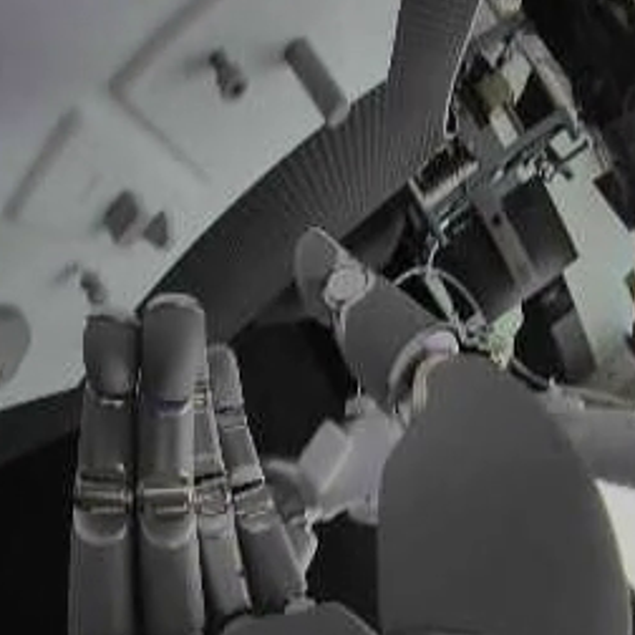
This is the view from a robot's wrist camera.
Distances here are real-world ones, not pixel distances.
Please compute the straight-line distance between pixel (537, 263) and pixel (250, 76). 1267 mm
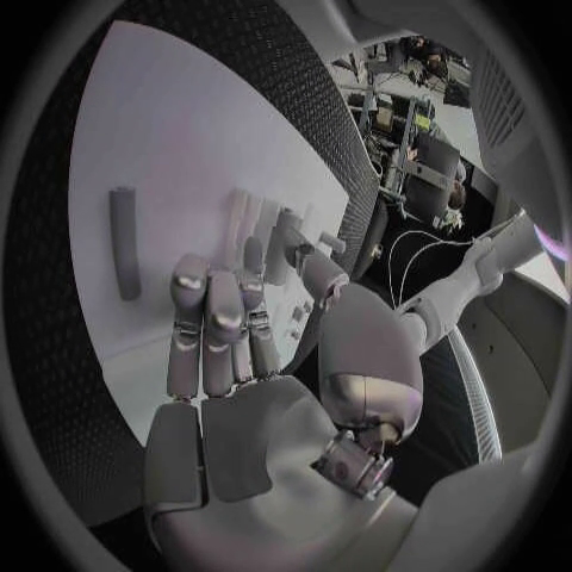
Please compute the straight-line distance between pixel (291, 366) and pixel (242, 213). 441 mm
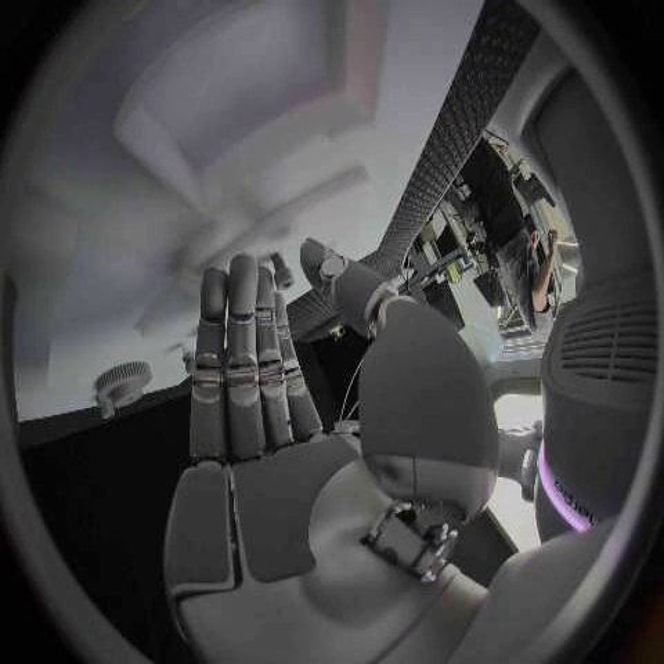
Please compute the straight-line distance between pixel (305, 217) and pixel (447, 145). 133 mm
